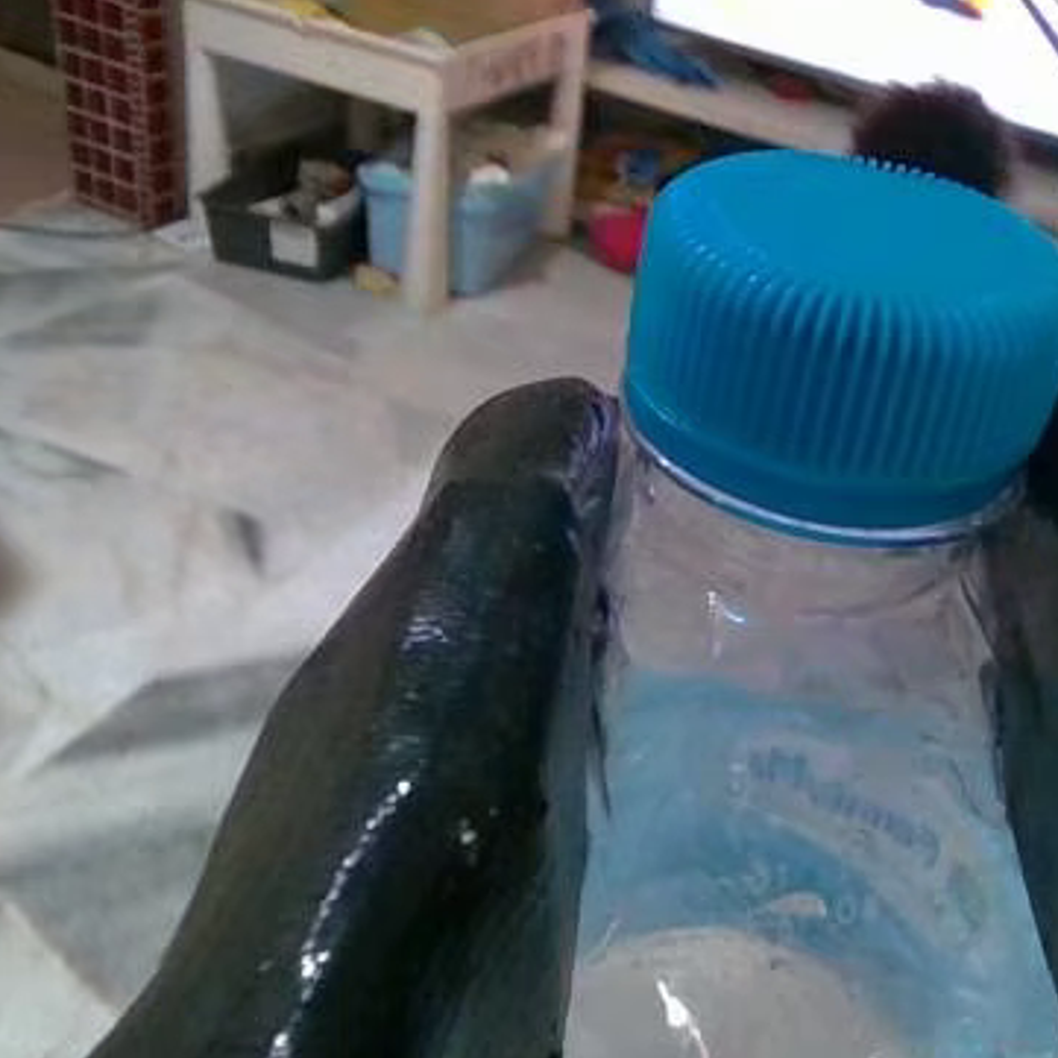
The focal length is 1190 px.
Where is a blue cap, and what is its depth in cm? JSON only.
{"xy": [854, 332], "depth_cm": 6.7}
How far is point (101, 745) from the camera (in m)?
1.026
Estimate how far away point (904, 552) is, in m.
0.076
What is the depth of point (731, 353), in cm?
7.0
